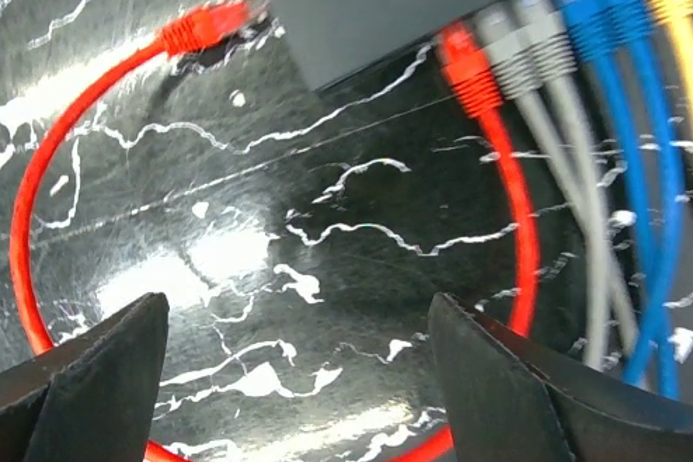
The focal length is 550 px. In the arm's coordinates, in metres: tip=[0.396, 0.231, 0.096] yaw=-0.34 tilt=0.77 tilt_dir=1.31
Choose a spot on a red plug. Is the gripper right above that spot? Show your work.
Red plug: pixel (209, 24)
Spot straight below the gripper: (316, 260)
Error right in the picture: about -0.040 m
Error up in the picture: about 0.094 m
Picture right, in the arm's axes = (cos(yaw), sin(yaw)) = (cos(-0.34), sin(-0.34)) = (0.943, -0.333)
Picture up, in the arm's axes = (-sin(yaw), cos(yaw)) = (0.333, 0.943)
Move = error right * picture right + error up * picture up = -0.040 * (0.943, -0.333) + 0.094 * (0.333, 0.943) = (-0.006, 0.102) m
New position = tip + move = (0.396, 0.231) + (-0.006, 0.102) = (0.390, 0.333) m
Length of the move = sqrt((-0.006)^2 + 0.102^2) = 0.102 m
Lined up (within 0.02 m)? 0.102 >= 0.02, so no
